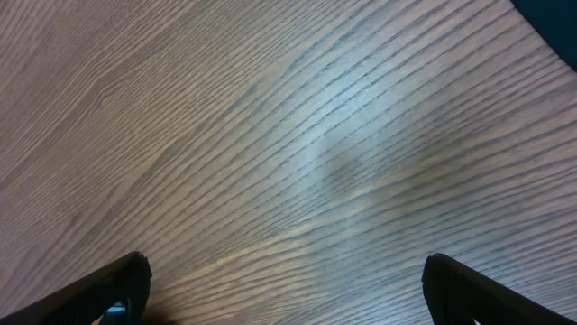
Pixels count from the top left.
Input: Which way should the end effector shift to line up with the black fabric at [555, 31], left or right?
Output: Right
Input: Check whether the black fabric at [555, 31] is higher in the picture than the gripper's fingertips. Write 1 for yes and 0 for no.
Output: 1
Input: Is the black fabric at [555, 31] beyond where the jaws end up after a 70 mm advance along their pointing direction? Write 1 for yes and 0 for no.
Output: 1
